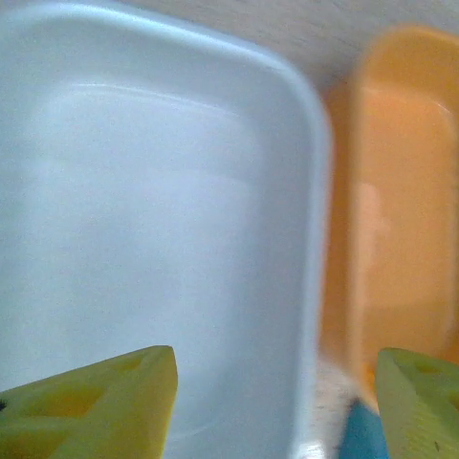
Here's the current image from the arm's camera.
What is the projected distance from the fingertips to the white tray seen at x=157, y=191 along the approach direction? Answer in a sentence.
The gripper's remaining advance to be level with the white tray seen at x=157, y=191 is 14.3 cm.

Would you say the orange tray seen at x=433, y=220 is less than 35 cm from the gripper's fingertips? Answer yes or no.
Yes.

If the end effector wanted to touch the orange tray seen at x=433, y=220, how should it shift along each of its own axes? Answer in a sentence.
In the end effector's frame, the offset from the fingertips to the orange tray seen at x=433, y=220 is 13.2 cm to the right, 6.2 cm down and 21.6 cm forward.

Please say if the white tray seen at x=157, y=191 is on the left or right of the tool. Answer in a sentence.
In the photo, the white tray seen at x=157, y=191 is found to the left of the gripper.

